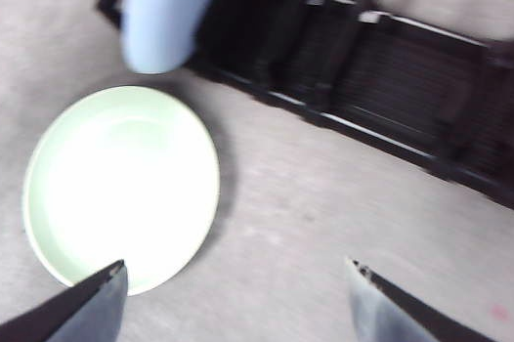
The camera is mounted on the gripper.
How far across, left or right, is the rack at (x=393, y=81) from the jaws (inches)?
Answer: Right by 5.1 inches.
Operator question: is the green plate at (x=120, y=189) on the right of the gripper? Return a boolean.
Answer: False
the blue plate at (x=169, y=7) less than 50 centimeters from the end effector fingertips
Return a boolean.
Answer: True
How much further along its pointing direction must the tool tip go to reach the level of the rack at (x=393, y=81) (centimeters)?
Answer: 27.4 centimeters.
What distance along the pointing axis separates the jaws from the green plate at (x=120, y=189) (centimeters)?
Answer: 29.4 centimeters.
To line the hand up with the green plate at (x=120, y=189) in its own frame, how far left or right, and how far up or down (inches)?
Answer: Left by 4.8 inches and down by 3.5 inches.
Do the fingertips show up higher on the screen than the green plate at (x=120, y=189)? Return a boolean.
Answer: False.
